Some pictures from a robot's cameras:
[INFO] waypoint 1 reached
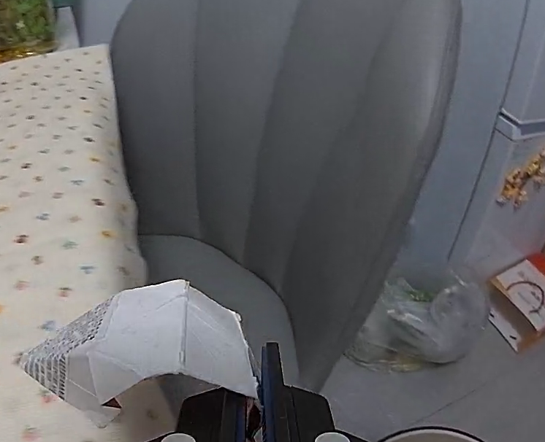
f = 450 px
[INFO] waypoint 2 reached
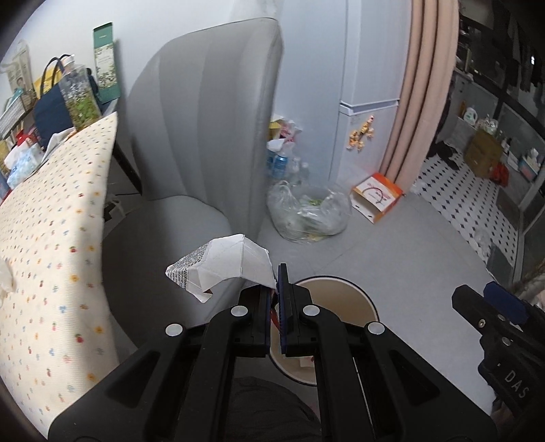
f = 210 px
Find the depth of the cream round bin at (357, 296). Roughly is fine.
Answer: 0.42 m.
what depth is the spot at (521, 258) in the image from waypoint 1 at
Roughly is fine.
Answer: Roughly 1.19 m.
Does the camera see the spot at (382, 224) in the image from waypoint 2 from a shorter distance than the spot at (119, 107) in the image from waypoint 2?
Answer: No.
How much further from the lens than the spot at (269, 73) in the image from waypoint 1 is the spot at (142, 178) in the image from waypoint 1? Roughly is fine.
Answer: It's 0.11 m farther away.
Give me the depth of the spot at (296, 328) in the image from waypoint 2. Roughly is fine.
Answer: Estimated at 0.07 m.
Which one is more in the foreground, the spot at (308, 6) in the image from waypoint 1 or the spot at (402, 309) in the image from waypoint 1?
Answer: Looks like the spot at (308, 6) in the image from waypoint 1.
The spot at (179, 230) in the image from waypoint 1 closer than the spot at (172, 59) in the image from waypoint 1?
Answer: No.
